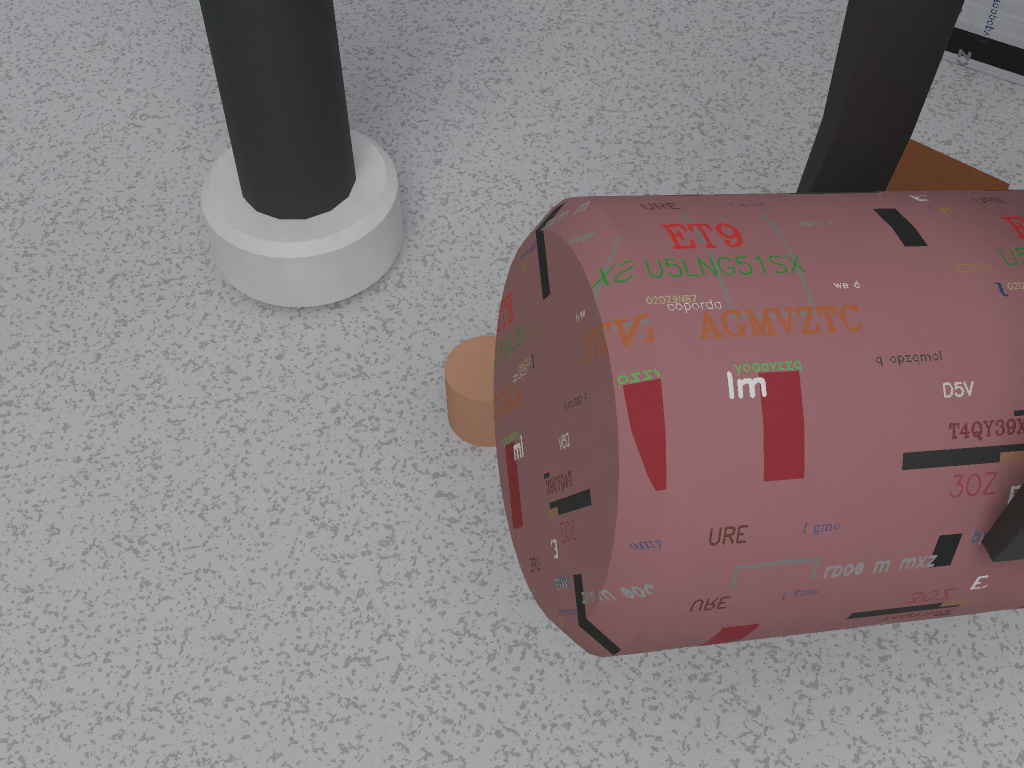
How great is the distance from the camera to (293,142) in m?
0.48

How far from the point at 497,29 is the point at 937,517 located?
44.2cm

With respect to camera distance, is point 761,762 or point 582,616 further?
point 761,762

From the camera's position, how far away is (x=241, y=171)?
1.635ft

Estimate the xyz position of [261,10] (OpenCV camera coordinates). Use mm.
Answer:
(-80, -119, 433)

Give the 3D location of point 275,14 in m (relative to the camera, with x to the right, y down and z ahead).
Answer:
(-0.076, -0.118, 0.435)

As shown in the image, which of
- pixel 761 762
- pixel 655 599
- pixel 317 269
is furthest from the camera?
pixel 317 269

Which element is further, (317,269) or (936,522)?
(317,269)

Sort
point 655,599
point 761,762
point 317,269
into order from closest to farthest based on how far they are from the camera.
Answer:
point 655,599 < point 761,762 < point 317,269

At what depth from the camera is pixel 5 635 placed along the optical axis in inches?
17.19

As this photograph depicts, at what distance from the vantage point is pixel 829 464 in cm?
23.1

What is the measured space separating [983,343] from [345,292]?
0.32m

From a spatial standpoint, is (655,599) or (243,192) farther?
(243,192)

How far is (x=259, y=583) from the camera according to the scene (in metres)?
0.45

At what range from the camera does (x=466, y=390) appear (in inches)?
18.29

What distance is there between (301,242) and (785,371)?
0.983 feet

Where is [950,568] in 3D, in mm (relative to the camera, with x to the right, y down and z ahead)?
(81, 34, 250)

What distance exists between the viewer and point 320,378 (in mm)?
502

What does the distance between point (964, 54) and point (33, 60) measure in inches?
16.59

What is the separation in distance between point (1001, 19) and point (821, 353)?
0.42 metres

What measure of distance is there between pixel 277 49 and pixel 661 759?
10.10 inches

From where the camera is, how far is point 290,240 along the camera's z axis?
0.50 m

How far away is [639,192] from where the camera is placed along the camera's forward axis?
56.3cm
